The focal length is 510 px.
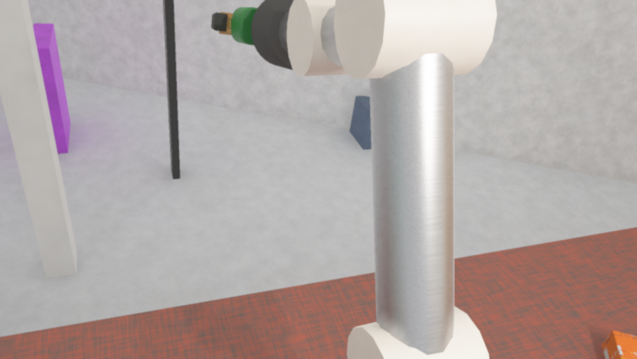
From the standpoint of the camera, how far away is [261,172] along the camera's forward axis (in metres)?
2.47

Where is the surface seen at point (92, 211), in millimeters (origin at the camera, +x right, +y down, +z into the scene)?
(-926, 132, 2095)

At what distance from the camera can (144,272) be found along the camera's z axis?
1862 mm

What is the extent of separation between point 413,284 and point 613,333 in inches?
17.14

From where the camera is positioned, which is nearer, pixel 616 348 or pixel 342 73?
pixel 342 73

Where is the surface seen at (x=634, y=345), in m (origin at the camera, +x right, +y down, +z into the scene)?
(0.361, 0.190, 0.585)

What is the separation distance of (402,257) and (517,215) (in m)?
2.34

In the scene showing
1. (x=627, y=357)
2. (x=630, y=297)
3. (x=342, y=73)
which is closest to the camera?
(x=342, y=73)

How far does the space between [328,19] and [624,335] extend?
510 millimetres

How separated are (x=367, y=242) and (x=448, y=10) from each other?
1924mm

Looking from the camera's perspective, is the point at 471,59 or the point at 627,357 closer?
the point at 471,59

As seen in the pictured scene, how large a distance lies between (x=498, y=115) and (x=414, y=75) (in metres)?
2.65

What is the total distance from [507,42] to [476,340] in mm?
2487

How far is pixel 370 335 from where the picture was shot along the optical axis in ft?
1.01

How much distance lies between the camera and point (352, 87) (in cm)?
278.2

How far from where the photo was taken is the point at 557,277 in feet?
2.33

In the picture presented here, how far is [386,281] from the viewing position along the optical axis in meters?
0.30

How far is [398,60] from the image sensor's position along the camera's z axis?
0.27m

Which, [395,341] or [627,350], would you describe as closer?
[395,341]

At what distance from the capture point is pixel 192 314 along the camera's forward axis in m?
0.58

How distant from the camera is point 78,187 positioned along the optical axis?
7.253 feet

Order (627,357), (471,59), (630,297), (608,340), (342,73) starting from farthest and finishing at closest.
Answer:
(630,297)
(608,340)
(627,357)
(342,73)
(471,59)

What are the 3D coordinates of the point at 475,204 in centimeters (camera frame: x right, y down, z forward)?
(76.3, 11.9, 248.0)
